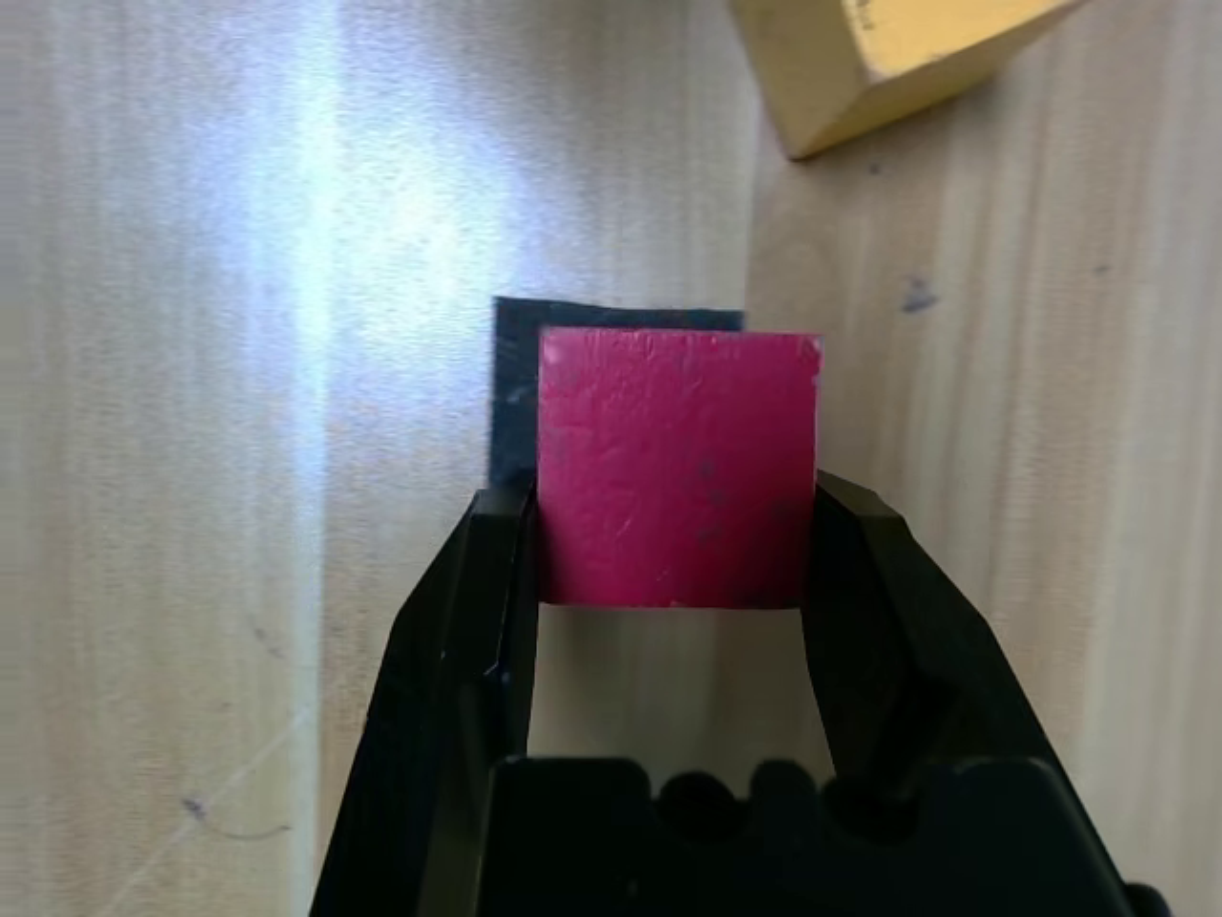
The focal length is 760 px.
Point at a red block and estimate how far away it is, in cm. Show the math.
Location: (678, 470)
Endpoints: (536, 466), (813, 472)
Apparent size = sqrt((813 - 536)**2 + (472 - 466)**2) = 277 px
Physical size ~ 4.1 cm
Distance = focal length * physical size / apparent size = 760 * 4.1 / 277 = 11.2 cm
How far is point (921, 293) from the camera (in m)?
0.144
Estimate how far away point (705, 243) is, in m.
0.142
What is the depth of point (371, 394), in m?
0.143
